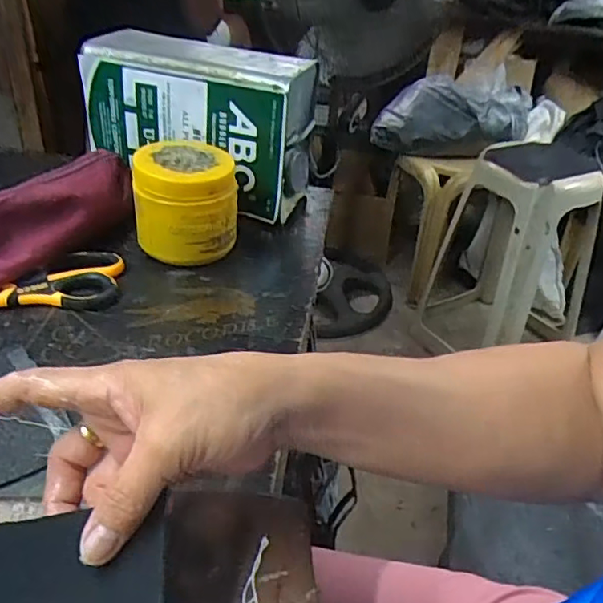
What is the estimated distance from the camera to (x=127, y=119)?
62.8cm

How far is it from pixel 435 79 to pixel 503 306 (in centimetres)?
67.8

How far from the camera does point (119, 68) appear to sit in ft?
1.981

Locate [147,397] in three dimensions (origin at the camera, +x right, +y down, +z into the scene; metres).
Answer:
(-0.070, 0.043, 0.264)

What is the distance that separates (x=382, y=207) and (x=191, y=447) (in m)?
1.685

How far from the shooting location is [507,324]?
145.3cm

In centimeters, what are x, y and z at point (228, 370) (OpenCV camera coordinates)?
(-3.4, 3.2, 26.9)

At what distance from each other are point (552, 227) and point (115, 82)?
1.011 meters

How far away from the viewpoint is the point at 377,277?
1910 millimetres

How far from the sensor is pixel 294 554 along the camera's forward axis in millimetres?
303

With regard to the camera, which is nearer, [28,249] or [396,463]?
[396,463]

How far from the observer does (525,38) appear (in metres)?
1.668

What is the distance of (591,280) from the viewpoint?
167.8 cm

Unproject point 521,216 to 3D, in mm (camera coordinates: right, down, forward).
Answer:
(478, -184, 1269)

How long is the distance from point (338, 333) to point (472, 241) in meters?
0.553

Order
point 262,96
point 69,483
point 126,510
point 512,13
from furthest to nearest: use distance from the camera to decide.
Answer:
point 512,13 > point 262,96 > point 69,483 > point 126,510

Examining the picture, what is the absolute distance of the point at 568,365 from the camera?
0.333 m

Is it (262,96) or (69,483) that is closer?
(69,483)

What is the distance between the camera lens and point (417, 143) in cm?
161.1

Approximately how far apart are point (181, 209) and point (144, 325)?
10.9 cm

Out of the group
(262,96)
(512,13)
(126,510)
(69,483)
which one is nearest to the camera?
(126,510)

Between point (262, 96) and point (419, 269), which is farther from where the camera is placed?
point (419, 269)

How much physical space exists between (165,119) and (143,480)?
0.461 meters
